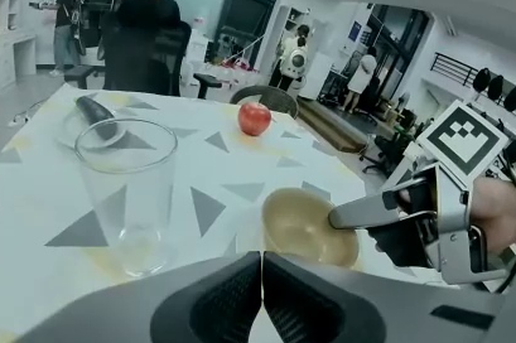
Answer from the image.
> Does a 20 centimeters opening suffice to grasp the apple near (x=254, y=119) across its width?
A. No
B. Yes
B.
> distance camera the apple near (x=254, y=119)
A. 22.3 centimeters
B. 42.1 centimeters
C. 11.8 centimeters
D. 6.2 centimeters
B.
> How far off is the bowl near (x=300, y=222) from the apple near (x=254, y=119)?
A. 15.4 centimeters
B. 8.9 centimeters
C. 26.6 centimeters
C.
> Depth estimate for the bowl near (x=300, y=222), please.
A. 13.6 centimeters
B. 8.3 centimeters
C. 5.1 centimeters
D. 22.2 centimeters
D.
